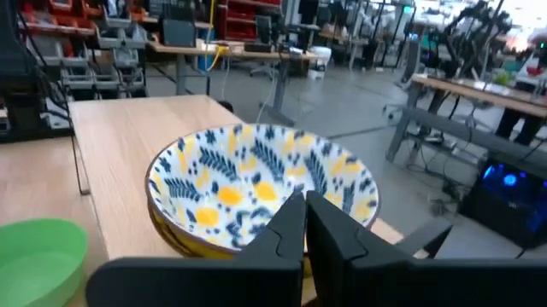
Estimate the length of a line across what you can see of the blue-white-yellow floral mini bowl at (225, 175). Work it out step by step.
True size: about 12.4 cm
Opposite edges: (150, 208), (360, 161)
Size in the image = sqrt((360 - 150)^2 + (208 - 161)^2) = 215 px
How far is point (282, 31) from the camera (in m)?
3.46
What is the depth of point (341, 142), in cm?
279.7
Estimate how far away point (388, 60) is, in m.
5.25
